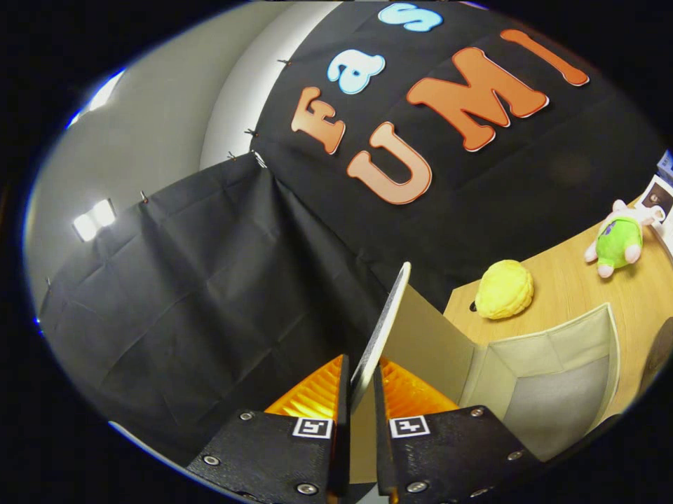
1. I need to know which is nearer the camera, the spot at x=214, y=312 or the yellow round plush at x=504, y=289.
The yellow round plush at x=504, y=289
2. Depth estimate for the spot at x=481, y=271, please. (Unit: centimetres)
Approx. 73.5 cm
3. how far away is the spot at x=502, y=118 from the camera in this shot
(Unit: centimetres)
Approx. 39.5 cm
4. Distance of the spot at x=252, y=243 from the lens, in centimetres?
Approx. 97.1 cm
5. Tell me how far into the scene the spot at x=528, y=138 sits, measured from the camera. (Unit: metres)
Approx. 0.379 m
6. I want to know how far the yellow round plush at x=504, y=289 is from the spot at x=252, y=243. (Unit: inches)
Approx. 37.2 in
